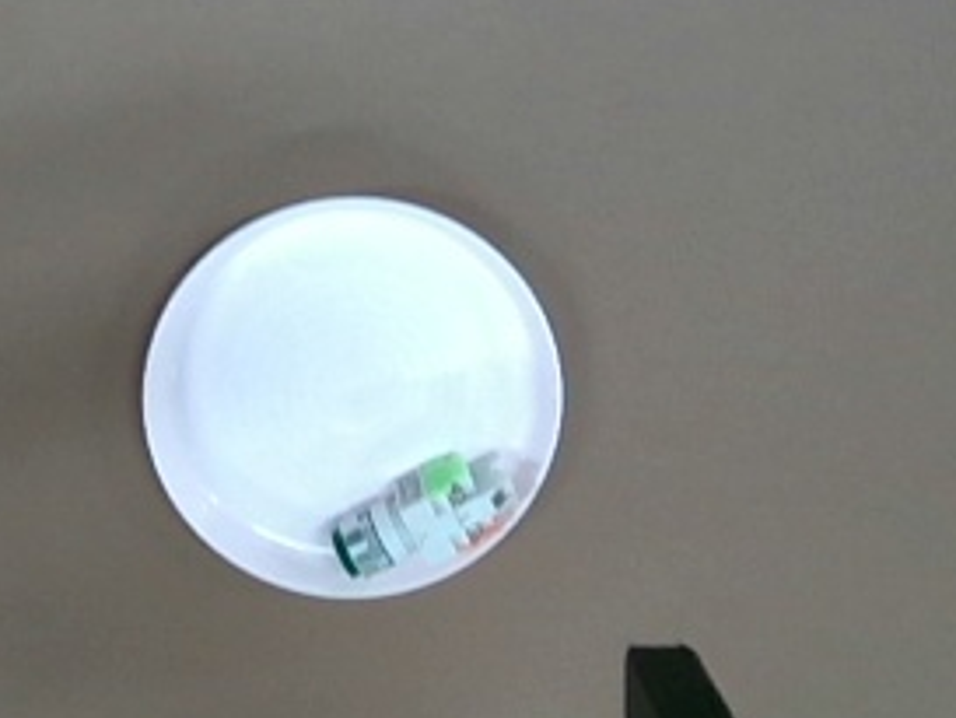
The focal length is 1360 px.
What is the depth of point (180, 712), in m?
0.640
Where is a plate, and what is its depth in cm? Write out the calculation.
Pixel: (351, 341)
Edges: (145, 397), (562, 397)
Span in pixels = 562 - 145 = 417 px
True span ≈ 18.5 cm
Distance = focal length × true span / span in pixels = 1360 × 18.5 / 417 = 60.3 cm
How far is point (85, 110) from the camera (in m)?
0.588
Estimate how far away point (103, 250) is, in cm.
60.0
